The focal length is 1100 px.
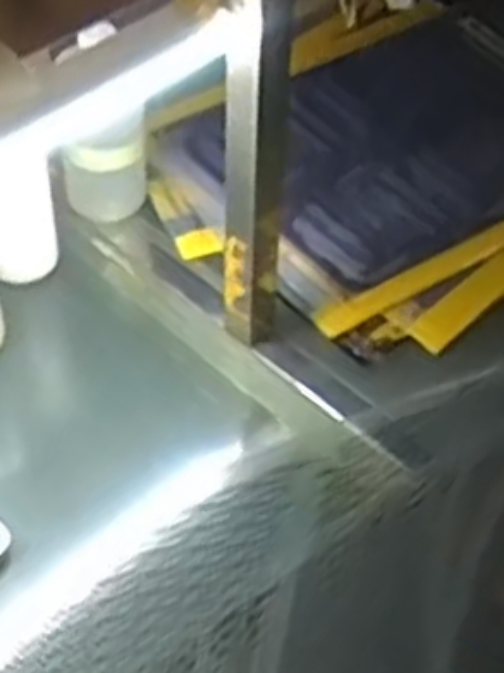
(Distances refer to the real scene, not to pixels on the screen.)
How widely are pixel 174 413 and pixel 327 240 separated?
0.745 feet

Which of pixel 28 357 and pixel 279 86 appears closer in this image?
pixel 279 86

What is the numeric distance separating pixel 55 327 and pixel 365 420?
0.267m

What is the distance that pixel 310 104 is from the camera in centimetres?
113.9

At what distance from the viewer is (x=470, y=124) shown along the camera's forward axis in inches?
47.80

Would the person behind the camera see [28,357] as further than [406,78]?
No

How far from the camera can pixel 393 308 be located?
0.942 metres

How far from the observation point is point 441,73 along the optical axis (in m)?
1.198

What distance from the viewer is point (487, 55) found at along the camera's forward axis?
1.201 metres

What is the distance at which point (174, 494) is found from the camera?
830 millimetres

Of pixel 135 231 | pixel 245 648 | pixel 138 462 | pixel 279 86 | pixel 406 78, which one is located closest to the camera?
pixel 245 648

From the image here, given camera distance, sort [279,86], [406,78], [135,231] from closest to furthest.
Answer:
1. [279,86]
2. [135,231]
3. [406,78]

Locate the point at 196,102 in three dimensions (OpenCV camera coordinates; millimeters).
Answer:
(-52, -217, 1069)

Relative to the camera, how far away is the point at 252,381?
0.891 m

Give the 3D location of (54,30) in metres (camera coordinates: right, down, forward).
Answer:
(-0.156, -0.238, 0.899)

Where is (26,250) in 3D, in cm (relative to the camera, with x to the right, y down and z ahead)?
(-18.8, -7.0, 93.1)

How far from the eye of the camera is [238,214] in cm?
83.3

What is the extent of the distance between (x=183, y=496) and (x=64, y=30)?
1.233 feet

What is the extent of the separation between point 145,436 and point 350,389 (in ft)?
0.554

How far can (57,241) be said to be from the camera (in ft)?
3.108

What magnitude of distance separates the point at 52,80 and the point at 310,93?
13.31 inches

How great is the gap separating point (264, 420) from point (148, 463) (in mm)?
97
